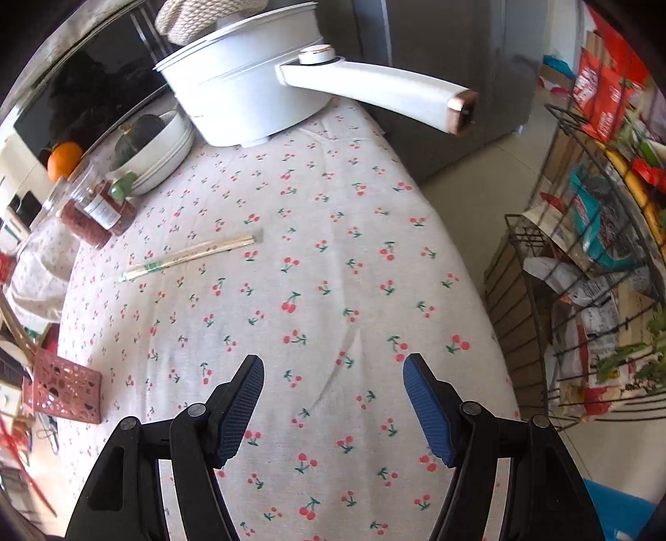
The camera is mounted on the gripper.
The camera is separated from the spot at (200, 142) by 34.1 cm.
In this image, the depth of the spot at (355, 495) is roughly 12.5 cm.
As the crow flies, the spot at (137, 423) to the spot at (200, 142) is 44.4 cm.
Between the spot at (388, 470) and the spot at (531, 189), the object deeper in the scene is the spot at (531, 189).
